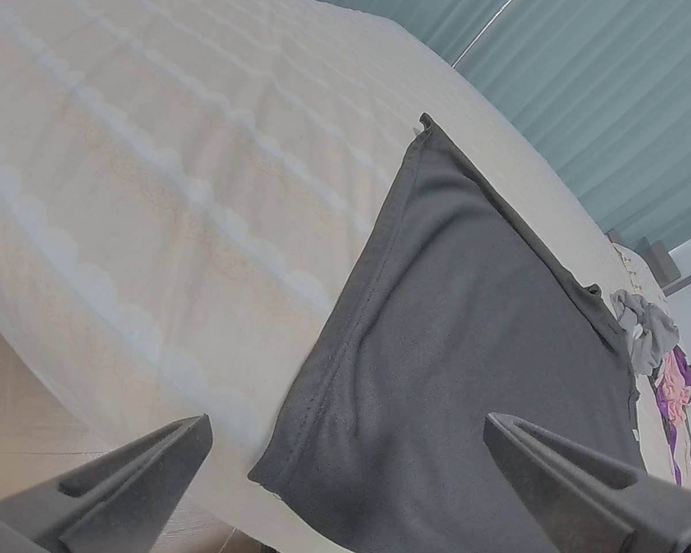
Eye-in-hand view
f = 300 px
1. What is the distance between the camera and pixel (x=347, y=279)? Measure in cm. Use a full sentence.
From the lens, pixel (x=347, y=279) is about 18.8 cm away.
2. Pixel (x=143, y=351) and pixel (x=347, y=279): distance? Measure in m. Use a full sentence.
Pixel (x=347, y=279) lies at a distance from pixel (x=143, y=351) of about 0.120 m.
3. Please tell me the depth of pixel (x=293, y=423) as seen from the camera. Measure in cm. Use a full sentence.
From where the picture was taken, pixel (x=293, y=423) is about 12.5 cm away.
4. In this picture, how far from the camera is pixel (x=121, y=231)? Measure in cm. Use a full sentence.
Pixel (x=121, y=231) appears at a camera distance of 12.6 cm.
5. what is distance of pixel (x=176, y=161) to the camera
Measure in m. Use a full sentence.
The camera is separated from pixel (x=176, y=161) by 0.160 m.
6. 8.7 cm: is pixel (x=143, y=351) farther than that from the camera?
Yes
